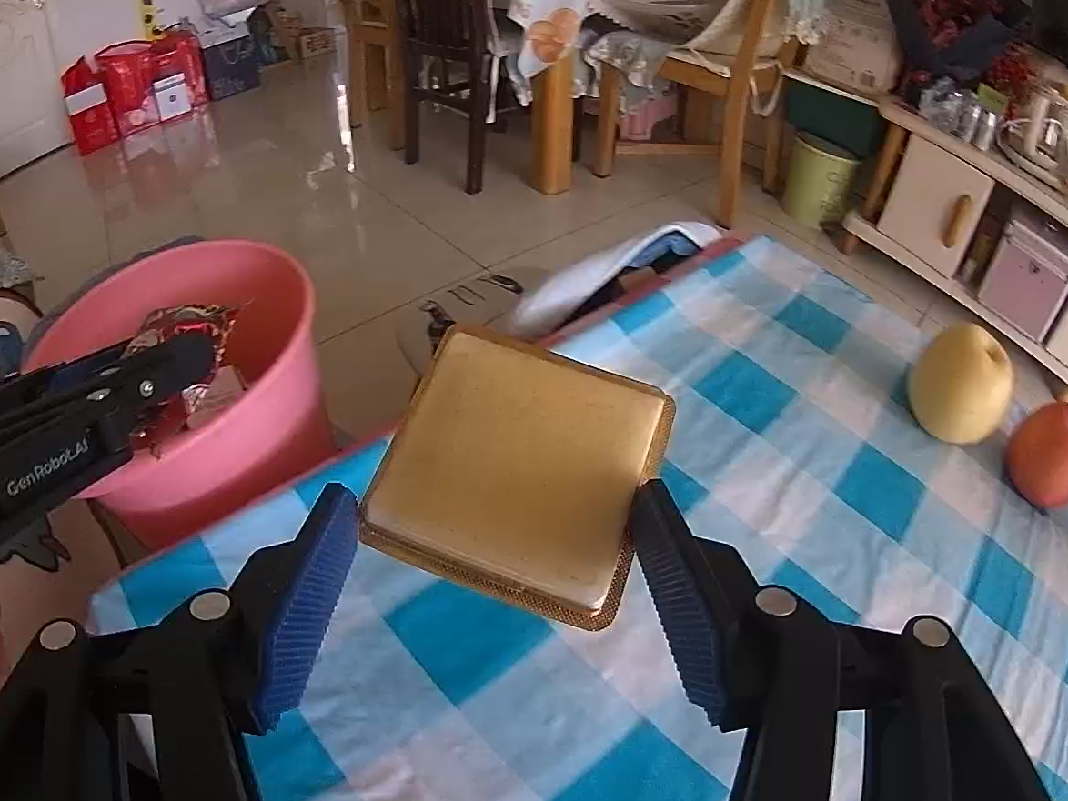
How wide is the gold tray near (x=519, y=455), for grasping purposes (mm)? ~54 mm.
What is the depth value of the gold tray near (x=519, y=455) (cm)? ~12.1 cm.
